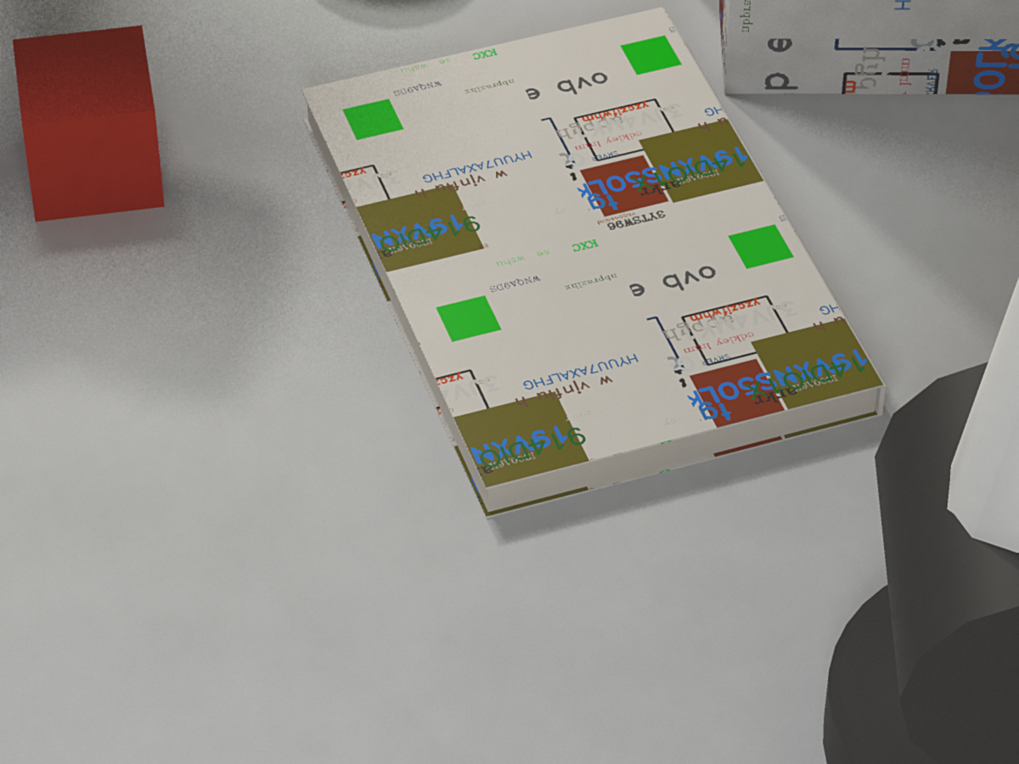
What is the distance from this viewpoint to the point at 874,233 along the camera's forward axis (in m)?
1.391

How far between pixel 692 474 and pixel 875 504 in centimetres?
7.0

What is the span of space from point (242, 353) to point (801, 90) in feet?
0.895

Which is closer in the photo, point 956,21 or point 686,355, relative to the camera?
point 686,355

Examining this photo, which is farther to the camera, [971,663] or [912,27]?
[912,27]

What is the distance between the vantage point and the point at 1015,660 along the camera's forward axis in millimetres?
1091

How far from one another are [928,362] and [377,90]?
0.851 ft

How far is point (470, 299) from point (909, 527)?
0.272 metres

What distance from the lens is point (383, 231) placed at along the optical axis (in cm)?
136.7

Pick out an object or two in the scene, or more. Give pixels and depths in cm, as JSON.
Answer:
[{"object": "cube", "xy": [88, 123], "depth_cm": 136.3}]

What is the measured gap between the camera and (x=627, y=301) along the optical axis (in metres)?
1.340

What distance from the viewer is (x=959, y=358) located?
1.343 meters

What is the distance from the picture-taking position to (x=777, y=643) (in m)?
1.243

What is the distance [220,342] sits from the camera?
1349mm

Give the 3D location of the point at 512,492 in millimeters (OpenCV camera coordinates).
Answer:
(1, 41, 1283)

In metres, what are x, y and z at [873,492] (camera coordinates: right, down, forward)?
(0.137, 0.042, 1.294)

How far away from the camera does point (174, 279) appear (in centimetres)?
137.3

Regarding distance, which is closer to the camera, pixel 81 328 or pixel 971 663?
pixel 971 663
